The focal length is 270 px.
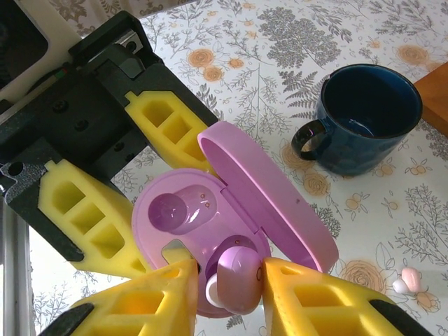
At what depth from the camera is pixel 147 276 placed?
0.078m

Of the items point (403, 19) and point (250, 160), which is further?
point (403, 19)

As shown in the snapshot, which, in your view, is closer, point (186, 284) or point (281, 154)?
point (186, 284)

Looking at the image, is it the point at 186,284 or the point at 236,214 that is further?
the point at 236,214

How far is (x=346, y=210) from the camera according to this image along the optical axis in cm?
29.0

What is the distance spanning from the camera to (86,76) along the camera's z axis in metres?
0.122

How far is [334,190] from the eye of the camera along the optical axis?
30.1 centimetres

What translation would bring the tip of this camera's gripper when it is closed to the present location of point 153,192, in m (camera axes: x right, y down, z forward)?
(-0.028, -0.026, 0.008)

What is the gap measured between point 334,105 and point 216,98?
15.4cm

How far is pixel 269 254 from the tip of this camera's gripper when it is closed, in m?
0.020

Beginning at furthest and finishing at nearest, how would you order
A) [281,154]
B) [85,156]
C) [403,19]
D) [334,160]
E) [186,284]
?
[403,19]
[281,154]
[334,160]
[85,156]
[186,284]

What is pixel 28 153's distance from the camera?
11.2cm

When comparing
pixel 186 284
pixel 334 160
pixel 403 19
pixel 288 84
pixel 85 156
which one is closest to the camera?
pixel 186 284

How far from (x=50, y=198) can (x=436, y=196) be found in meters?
0.347

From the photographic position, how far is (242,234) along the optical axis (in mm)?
101

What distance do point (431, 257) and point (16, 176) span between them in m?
0.333

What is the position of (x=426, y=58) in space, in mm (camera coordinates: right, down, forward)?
(282, -154, 380)

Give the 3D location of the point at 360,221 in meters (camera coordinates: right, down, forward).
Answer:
(0.141, 0.056, 0.283)

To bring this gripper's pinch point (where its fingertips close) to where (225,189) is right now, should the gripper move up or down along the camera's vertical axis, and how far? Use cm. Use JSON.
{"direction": "up", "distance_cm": 2.7}

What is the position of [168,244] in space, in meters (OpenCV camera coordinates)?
(-0.021, 0.028, 0.098)

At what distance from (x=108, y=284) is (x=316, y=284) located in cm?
26.3

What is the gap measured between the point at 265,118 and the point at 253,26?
18.8 centimetres

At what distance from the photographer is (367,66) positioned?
268 mm

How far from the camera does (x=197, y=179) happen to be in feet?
0.351

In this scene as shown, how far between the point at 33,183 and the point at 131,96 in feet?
0.174

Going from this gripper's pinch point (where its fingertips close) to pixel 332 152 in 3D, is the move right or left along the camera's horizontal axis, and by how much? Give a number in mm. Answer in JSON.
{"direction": "right", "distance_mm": 107}

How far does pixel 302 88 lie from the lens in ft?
1.223
